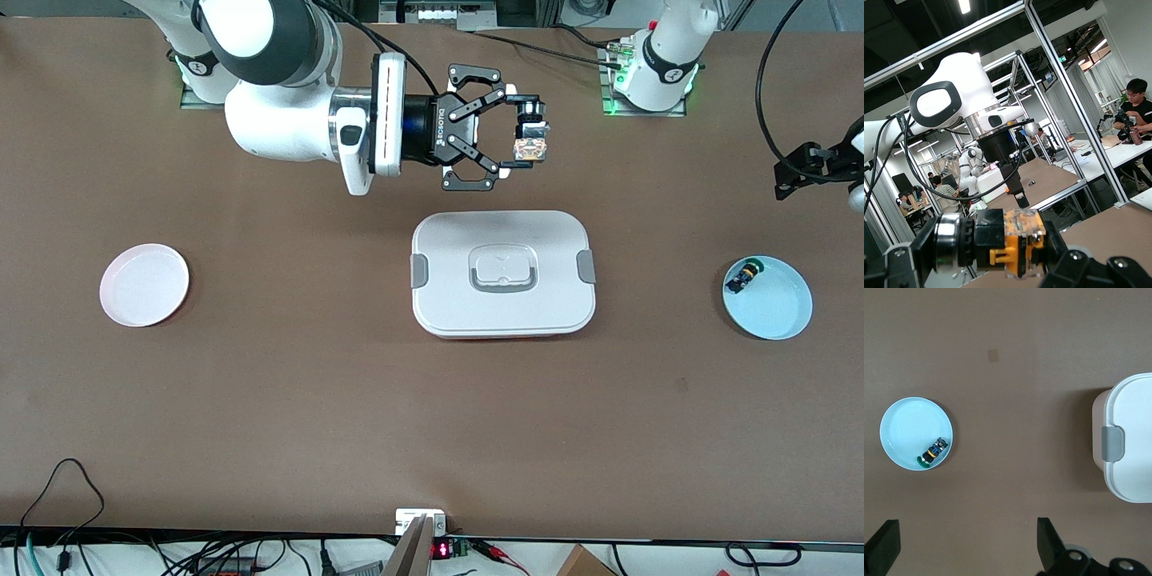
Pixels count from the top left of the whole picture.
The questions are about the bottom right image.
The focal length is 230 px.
**Question:** distance left right from fingers to the white box seen at (1142, 444)?
(1) right by 0.287m
(2) left by 0.287m
**Answer:** 1

**Question:** Left of the end effector or right of it, where's the green-capped switch seen at (932, 451)?
(1) left
(2) right
**Answer:** 1

**Question:** How far must the end effector move forward until its tips are level with the white box seen at (1142, 444)?
(1) 0.246m
(2) 0.383m
(3) 0.158m
**Answer:** 1

**Question:** How far ahead, along the approach direction, is the green-capped switch seen at (932, 451) from the gripper fingers?
(1) 0.133m
(2) 0.229m
(3) 0.077m
(4) 0.395m
**Answer:** 4

